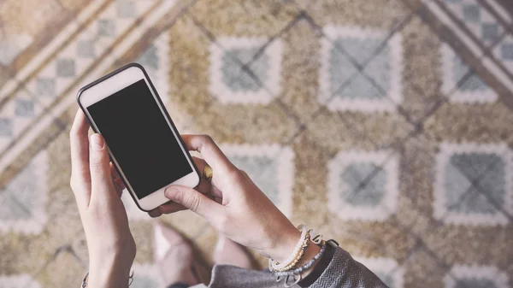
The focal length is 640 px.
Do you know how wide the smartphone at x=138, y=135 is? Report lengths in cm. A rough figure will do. Around 7 cm.
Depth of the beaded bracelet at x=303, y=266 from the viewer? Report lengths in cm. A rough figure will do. Around 63 cm.
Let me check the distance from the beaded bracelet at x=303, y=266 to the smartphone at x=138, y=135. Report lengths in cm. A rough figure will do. Around 21 cm.
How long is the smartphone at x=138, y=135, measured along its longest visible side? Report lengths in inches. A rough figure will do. Around 6 in.
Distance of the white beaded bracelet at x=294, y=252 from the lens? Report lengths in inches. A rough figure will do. Around 25 in.
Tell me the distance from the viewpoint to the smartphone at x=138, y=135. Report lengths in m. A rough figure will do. Around 0.66 m.
